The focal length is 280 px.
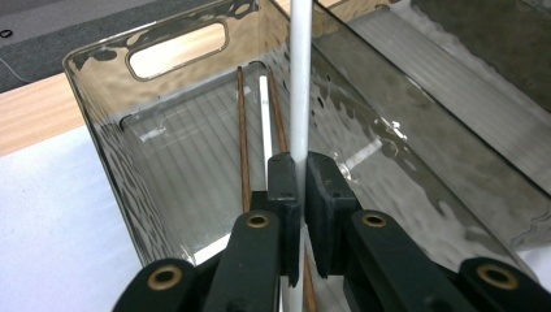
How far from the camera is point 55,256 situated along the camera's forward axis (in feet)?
0.652

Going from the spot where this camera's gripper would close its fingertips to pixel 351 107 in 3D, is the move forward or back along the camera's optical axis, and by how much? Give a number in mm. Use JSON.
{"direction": "forward", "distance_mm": 79}

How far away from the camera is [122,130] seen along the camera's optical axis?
246mm

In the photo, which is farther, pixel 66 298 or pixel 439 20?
pixel 439 20

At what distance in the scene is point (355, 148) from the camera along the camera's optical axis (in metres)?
0.213

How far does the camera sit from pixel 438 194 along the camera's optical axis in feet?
0.519

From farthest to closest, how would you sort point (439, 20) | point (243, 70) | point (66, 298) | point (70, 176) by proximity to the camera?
point (439, 20) → point (243, 70) → point (70, 176) → point (66, 298)

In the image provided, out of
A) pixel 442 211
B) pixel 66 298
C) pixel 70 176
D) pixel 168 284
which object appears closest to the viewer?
pixel 168 284

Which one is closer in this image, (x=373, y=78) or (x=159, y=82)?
(x=373, y=78)

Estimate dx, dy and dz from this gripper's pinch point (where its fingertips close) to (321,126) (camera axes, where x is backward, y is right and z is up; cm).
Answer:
(-13.0, 3.0, 3.3)

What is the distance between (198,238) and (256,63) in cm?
17.8

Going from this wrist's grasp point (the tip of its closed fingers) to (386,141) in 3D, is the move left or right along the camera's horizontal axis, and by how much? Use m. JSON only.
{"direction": "right", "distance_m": 0.060}

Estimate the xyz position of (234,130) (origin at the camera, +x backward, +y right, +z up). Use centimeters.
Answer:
(-25.0, -3.6, 2.3)

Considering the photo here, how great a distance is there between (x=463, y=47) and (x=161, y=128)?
322 millimetres

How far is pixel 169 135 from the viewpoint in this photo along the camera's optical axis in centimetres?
24.5

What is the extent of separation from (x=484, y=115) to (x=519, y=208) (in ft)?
0.440

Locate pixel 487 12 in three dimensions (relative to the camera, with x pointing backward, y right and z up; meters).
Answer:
(-0.272, 0.207, 0.140)

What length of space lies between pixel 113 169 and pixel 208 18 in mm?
139

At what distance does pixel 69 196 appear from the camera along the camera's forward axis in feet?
0.718

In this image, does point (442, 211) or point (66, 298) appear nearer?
point (442, 211)

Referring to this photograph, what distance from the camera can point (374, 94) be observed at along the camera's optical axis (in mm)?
217

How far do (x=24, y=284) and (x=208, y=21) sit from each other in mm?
229

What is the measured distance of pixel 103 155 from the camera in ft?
0.508

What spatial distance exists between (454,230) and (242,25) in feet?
0.725

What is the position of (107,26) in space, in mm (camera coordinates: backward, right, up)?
(-1230, -739, 570)

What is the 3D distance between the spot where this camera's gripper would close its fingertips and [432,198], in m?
0.099

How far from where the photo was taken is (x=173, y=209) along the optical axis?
21.6 centimetres
